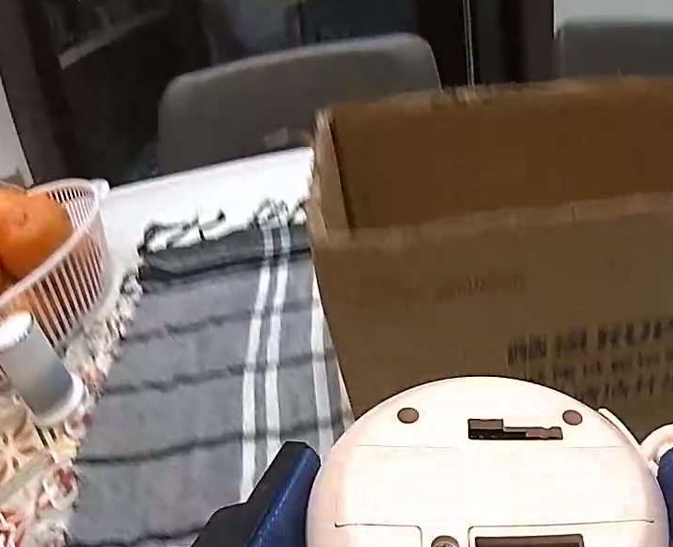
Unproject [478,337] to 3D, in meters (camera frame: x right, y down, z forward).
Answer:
(0.054, 0.024, 0.215)

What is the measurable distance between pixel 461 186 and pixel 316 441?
171 mm

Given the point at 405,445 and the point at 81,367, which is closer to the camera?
the point at 405,445

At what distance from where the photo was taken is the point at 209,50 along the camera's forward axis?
1.536m

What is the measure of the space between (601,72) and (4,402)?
77.7 centimetres

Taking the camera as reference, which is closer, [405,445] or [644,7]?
[405,445]

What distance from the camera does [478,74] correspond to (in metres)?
1.562

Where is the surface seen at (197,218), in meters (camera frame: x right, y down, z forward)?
(-0.148, -0.058, 0.594)

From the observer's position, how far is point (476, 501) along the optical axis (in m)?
0.091

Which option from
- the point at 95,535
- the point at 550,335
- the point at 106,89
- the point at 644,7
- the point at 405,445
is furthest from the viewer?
the point at 106,89

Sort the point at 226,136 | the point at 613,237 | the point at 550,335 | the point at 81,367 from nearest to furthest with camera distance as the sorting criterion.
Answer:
the point at 613,237 < the point at 550,335 < the point at 81,367 < the point at 226,136

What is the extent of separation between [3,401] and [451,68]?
1431 mm

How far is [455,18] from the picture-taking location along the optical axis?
1.454 metres

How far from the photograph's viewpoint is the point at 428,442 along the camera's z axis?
4.11 inches

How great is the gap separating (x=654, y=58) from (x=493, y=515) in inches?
31.02

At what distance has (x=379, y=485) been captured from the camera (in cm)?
9.8

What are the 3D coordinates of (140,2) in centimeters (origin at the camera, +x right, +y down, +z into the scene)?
(-91.1, -114.7, 220.5)

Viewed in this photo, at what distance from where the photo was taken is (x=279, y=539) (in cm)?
9.4

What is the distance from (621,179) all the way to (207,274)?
34.2cm

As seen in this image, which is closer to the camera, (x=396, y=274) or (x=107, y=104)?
(x=396, y=274)

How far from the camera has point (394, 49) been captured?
2.226 ft

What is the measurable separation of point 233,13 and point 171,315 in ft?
4.188

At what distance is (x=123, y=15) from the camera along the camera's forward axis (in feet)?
7.120
